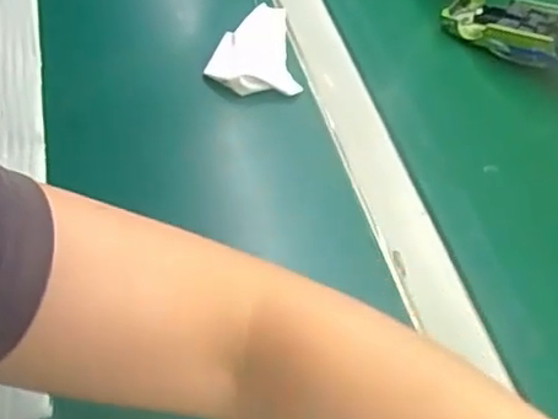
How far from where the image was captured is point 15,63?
0.54 meters

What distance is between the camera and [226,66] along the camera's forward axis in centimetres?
55.1

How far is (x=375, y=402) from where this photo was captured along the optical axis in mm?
287

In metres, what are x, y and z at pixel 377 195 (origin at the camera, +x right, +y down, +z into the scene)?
(0.067, -0.010, 0.526)

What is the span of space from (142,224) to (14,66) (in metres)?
0.32

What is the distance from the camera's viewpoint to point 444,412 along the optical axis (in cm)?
28.8

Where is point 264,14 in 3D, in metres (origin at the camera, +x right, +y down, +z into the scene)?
(-0.012, -0.162, 0.595)

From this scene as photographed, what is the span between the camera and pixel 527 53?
1.998ft

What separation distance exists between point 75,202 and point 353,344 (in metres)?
0.12

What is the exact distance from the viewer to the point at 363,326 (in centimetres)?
29.9

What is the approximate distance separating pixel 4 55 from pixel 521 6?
42.8 cm

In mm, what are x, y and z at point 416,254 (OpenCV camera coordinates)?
(87, 28, 492)

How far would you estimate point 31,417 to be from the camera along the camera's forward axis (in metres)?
0.39

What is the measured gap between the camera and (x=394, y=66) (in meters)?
0.69

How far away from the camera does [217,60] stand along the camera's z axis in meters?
0.55
